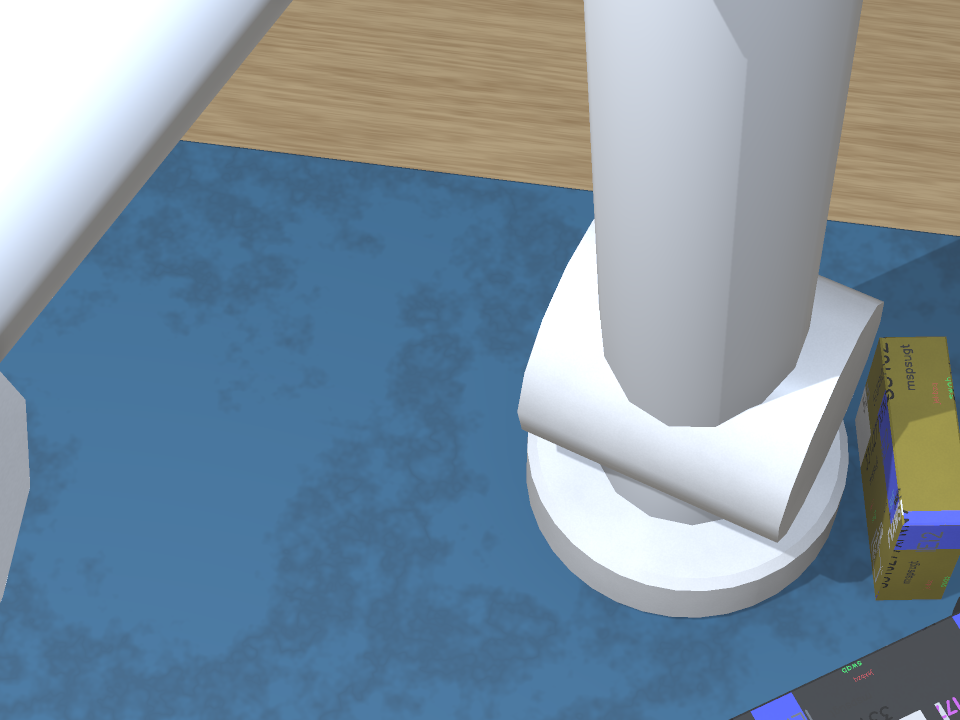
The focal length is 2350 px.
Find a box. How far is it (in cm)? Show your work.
Position in the image: (910, 467)
Opposite edges: (897, 337), (926, 598)
Size in pixels = sqrt((926 - 897)**2 + (598 - 337)**2) = 263 px
True size ~ 11.3 cm
Depth = focal length * true size / size in pixels = 2350 * 11.3 / 263 = 101.0 cm
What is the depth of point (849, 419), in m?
1.047
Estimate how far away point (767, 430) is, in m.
0.890
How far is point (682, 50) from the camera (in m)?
0.634
